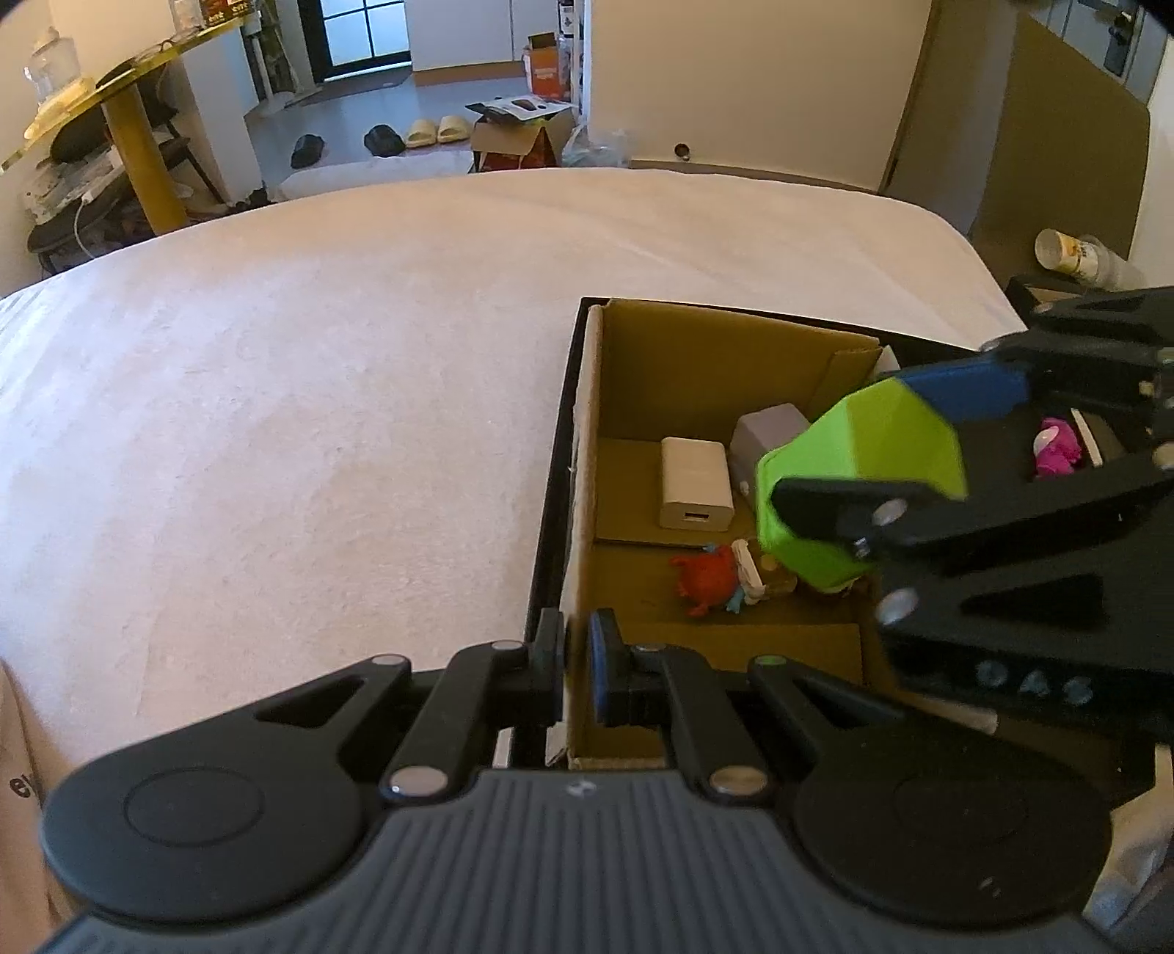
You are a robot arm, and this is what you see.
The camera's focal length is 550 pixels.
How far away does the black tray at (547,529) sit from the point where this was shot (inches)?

Roughly 11.0 inches.

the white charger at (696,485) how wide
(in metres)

Roughly 0.037 metres.

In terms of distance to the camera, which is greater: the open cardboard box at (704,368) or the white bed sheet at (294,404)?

The white bed sheet.

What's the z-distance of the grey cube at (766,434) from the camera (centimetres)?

Roughly 27.3 centimetres.

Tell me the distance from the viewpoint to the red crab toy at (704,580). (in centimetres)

Roughly 25.3 centimetres.

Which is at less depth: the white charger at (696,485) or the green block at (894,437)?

The green block.

